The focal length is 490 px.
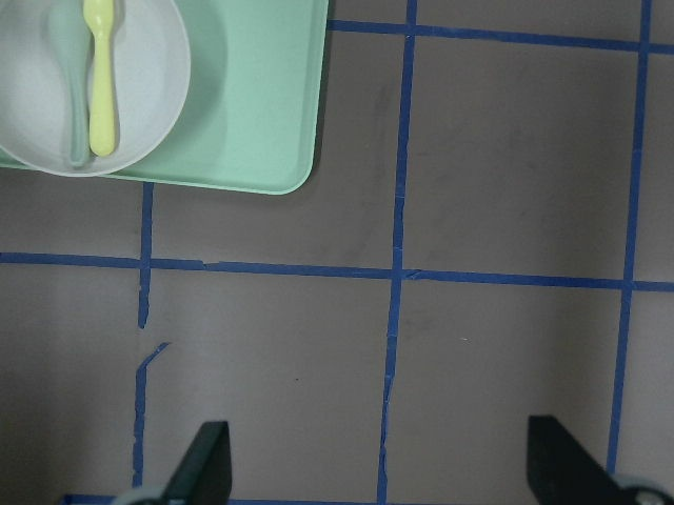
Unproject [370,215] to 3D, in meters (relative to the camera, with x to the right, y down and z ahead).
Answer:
(0.031, -0.038, 0.479)

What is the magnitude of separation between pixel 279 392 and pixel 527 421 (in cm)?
25.1

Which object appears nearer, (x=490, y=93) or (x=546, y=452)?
(x=546, y=452)

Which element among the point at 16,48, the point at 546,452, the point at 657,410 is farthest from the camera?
the point at 657,410

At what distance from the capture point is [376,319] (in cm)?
48.2

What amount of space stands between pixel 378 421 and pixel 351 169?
0.250 m

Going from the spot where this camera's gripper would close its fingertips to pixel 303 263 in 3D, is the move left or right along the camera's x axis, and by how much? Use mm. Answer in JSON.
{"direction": "left", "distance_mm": 46}

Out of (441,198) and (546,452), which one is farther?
(441,198)

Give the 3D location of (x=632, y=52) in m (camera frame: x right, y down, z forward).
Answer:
(0.296, -0.204, 0.489)

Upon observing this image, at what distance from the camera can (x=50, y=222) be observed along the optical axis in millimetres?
464

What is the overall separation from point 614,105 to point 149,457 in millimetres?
577

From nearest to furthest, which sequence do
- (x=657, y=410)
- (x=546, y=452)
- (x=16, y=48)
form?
(x=546, y=452) < (x=16, y=48) < (x=657, y=410)

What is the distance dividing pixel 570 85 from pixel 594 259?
17.6 cm

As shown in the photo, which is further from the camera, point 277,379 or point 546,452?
point 277,379

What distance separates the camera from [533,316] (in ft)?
1.610

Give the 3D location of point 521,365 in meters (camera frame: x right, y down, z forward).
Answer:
(0.184, 0.112, 0.491)

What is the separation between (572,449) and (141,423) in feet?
1.457

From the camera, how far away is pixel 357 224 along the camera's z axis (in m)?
0.479

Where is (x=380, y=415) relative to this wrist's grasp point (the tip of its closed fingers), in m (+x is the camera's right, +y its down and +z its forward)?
(0.030, 0.102, 0.324)

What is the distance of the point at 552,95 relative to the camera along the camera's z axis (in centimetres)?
48.6

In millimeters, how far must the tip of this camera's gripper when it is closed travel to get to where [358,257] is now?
324

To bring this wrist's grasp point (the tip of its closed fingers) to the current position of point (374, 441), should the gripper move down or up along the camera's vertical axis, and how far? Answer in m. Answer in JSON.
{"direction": "down", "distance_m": 0.128}

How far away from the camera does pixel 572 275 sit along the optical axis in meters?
0.492

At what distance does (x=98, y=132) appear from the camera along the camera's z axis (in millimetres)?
453

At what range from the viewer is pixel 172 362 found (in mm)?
472

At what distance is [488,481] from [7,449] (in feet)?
1.543

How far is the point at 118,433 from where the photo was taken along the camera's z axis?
1.544ft
